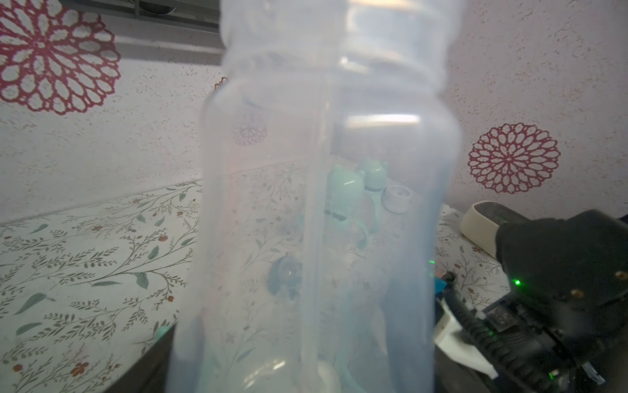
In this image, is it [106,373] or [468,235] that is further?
[468,235]

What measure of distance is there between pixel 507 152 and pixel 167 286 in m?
0.803

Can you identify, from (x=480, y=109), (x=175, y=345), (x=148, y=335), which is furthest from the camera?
(x=480, y=109)

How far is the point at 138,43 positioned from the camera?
1.412 feet

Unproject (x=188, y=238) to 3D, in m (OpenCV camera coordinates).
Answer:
(-0.215, 0.082, 0.431)

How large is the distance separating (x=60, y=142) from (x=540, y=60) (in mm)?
1007

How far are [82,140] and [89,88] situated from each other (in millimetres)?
97

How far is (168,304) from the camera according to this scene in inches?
12.85

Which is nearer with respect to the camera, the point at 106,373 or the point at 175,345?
the point at 175,345

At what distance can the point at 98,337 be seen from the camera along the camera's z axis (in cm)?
28.2

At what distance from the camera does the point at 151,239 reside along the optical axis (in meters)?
0.417

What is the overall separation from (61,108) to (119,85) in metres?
0.104

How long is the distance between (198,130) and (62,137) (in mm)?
252

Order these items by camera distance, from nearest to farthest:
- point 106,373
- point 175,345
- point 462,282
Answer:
point 175,345 → point 106,373 → point 462,282

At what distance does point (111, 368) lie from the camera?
0.849ft

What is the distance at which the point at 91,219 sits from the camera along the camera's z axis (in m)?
0.435

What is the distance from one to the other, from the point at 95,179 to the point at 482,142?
954 mm

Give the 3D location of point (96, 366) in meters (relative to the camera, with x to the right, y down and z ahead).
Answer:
(-0.238, 0.191, 0.259)

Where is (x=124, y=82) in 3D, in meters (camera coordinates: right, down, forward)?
(-0.351, -0.212, 0.443)

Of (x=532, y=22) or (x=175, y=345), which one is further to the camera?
(x=532, y=22)

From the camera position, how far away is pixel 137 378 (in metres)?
0.060

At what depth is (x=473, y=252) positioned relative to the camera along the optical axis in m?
0.502

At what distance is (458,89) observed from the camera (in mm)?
599
